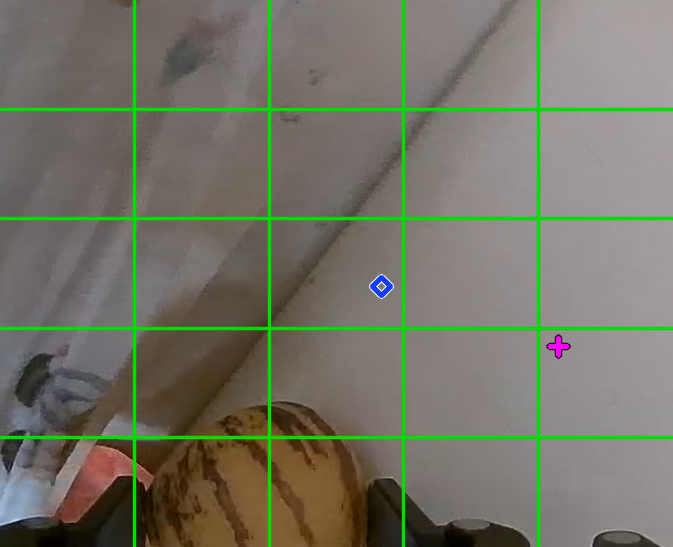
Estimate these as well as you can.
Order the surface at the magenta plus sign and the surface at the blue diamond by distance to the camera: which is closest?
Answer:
The surface at the magenta plus sign
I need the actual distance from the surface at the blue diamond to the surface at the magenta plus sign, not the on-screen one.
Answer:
52 millimeters
